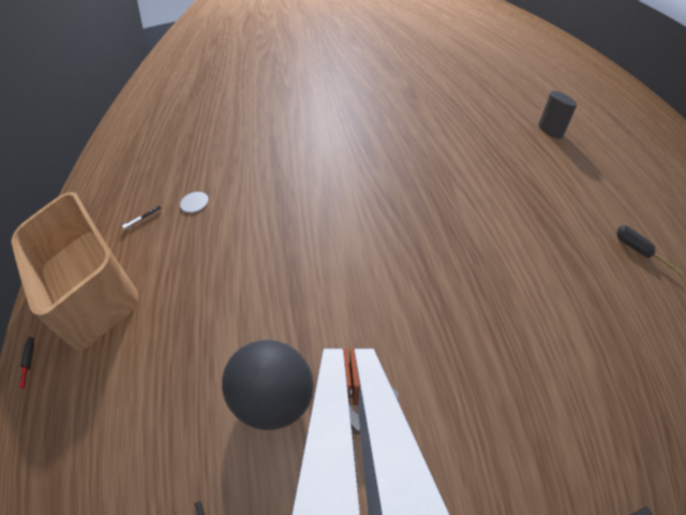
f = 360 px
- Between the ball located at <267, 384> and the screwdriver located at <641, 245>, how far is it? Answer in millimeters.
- Approx. 312 millimeters.
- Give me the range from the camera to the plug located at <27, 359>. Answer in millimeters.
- Approx. 149 millimeters.
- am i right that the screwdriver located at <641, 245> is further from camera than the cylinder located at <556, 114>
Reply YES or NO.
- NO.
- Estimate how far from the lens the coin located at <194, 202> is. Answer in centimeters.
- Approx. 24.2 centimeters.
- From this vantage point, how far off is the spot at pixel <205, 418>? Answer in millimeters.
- Approx. 152 millimeters.
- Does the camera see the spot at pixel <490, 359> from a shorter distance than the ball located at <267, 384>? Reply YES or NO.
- NO.
